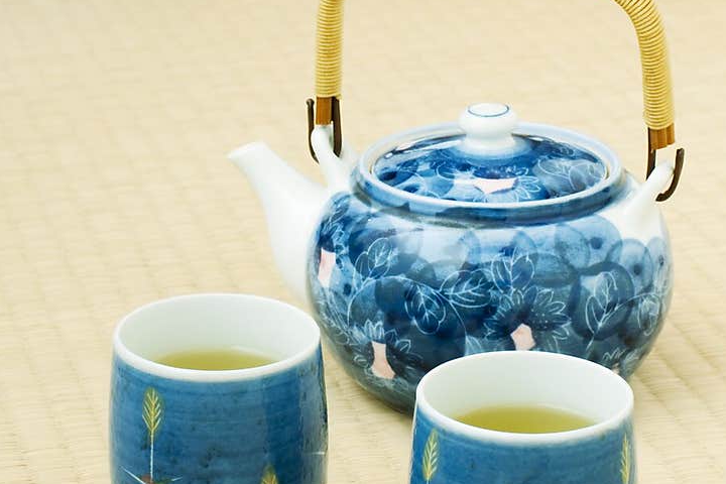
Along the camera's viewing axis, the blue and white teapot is 37 inches out.
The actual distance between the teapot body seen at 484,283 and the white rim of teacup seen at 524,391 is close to 4 inches.
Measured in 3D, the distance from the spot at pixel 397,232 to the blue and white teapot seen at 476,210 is 1 inch.
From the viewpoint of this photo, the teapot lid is 38 inches away.
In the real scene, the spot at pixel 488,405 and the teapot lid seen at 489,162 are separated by 6 inches, point to point.
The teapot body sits 37 inches from the camera.
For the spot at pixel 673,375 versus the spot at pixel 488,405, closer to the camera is the spot at pixel 488,405.
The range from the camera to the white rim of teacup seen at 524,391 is 33 inches.
